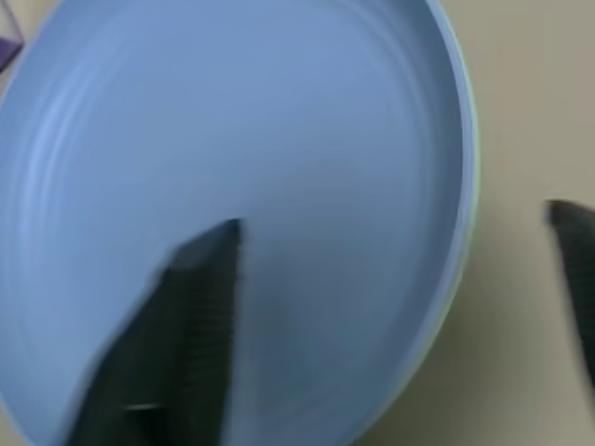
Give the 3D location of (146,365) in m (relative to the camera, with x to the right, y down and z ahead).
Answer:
(-0.021, 0.020, 0.092)

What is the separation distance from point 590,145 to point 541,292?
1.92 inches

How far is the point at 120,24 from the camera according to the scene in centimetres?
26.2

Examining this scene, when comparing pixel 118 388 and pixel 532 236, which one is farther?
pixel 532 236

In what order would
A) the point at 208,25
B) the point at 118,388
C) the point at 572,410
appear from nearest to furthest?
the point at 118,388
the point at 572,410
the point at 208,25

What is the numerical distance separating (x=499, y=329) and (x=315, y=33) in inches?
4.62

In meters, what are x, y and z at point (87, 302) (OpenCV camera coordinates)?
(-0.076, 0.029, 0.244)

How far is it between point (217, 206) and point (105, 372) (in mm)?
144

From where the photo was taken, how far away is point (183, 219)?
239mm

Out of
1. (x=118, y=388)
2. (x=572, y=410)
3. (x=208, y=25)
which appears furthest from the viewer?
(x=208, y=25)

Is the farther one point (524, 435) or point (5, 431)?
point (5, 431)

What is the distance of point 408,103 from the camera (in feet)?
0.669

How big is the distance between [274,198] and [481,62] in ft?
0.278

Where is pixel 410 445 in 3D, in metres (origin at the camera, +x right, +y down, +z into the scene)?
(0.036, 0.071, 0.208)

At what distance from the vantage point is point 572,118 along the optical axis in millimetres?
200

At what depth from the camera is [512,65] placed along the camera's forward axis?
0.211 m

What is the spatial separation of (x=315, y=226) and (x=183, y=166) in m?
0.061

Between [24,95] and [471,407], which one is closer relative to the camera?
[471,407]

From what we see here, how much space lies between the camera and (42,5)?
0.328m

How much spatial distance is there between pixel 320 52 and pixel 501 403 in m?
0.130

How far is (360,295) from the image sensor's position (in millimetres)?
200

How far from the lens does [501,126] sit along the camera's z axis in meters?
0.210

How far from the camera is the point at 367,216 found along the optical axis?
20.6cm
